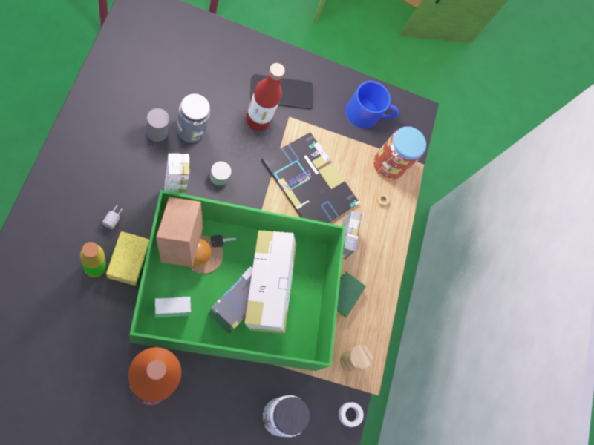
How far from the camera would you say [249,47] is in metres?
1.59

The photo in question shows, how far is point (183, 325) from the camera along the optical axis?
4.374 feet

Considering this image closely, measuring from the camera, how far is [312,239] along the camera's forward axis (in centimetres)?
146.1

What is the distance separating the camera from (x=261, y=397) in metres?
1.33

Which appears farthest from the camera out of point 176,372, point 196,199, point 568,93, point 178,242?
point 568,93

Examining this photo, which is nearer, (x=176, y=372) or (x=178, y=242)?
(x=176, y=372)

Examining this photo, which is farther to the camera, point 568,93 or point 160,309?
point 568,93

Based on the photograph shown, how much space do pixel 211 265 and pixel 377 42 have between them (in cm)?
141.2

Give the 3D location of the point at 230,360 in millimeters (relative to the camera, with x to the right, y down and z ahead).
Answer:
(-142, 294, 1338)

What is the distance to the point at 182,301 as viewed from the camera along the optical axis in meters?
1.30

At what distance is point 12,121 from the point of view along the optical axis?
200.3cm

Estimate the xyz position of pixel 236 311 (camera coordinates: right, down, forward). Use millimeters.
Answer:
(-124, 182, 1290)

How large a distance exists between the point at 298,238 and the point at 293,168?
0.561 feet

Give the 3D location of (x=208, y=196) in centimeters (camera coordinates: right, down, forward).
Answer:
(-20.3, -5.9, 143.8)

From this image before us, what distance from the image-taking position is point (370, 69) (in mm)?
2392

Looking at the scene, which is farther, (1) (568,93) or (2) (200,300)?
(1) (568,93)

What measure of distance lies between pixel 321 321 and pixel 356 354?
0.11m

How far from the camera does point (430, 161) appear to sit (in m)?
2.33

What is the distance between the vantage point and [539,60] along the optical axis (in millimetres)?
2606

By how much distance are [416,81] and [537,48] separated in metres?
0.60

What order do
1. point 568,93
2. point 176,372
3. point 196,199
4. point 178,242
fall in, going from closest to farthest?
point 176,372 → point 178,242 → point 196,199 → point 568,93

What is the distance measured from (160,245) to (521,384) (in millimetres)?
801

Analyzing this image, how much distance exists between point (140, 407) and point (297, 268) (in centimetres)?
44.7
